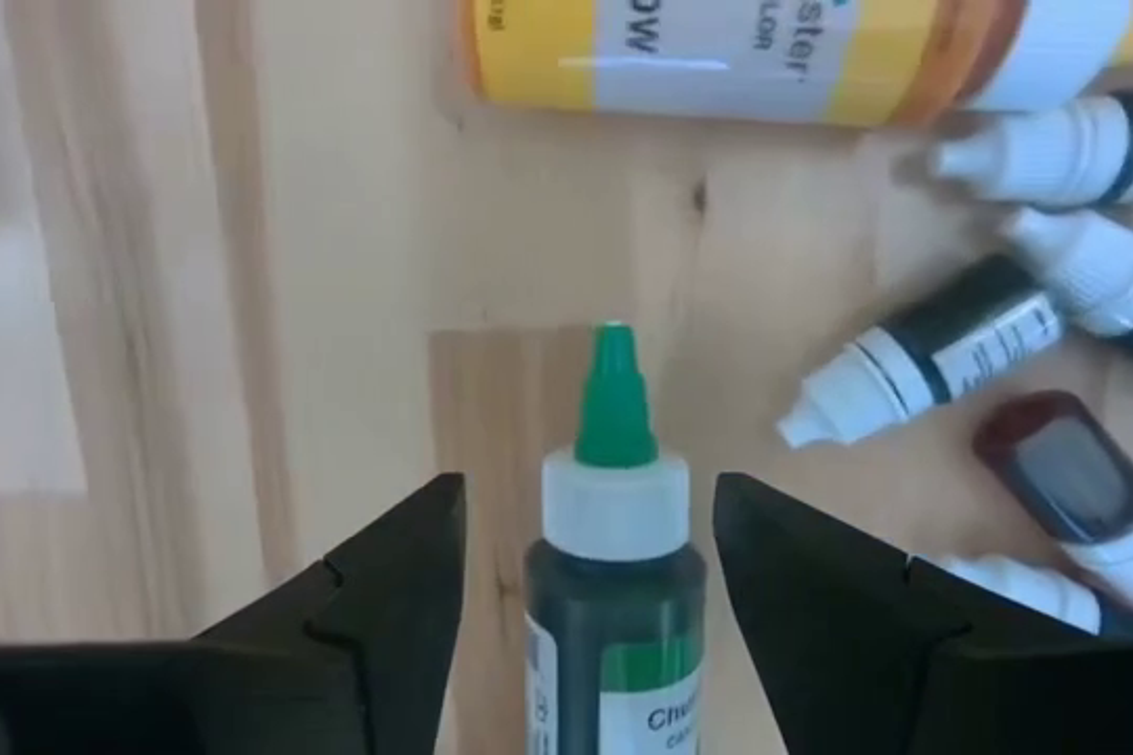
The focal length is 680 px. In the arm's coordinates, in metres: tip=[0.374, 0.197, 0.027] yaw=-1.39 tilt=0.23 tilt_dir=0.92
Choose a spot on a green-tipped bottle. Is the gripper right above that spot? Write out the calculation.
Green-tipped bottle: pixel (613, 556)
Spot straight below the gripper: (594, 485)
Offset right in the picture: about 0.003 m
Offset up in the picture: about -0.011 m
Picture right, in the arm's axes = (cos(yaw), sin(yaw)) = (cos(-1.39), sin(-1.39)) = (0.180, -0.984)
Picture up, in the arm's axes = (-sin(yaw), cos(yaw)) = (0.984, 0.180)
Move = offset right * picture right + offset up * picture up = 0.003 * (0.180, -0.984) + (-0.011) * (0.984, 0.180) = (-0.010, -0.005) m
New position = tip + move = (0.374, 0.197) + (-0.010, -0.005) = (0.364, 0.192) m
Length of the move = sqrt((-0.010)^2 + (-0.005)^2) = 0.011 m
Lined up (within 0.02 m)? 0.011 < 0.02, so yes
